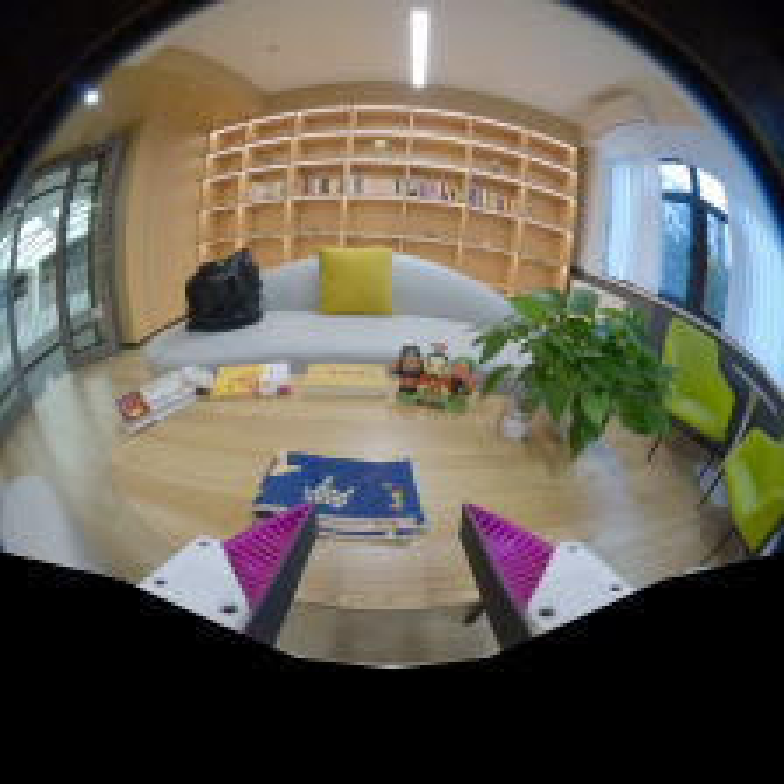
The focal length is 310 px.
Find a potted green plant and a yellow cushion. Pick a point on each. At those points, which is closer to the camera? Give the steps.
Potted green plant: at (589, 362), depth: about 45.5 cm
Yellow cushion: at (348, 278), depth: about 148.5 cm
Depths: 45.5 < 148.5
Closer: potted green plant
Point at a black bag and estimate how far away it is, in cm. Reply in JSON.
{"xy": [225, 295], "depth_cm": 114.4}
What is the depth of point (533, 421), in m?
0.707
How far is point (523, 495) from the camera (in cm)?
48.9
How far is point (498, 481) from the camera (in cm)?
51.9
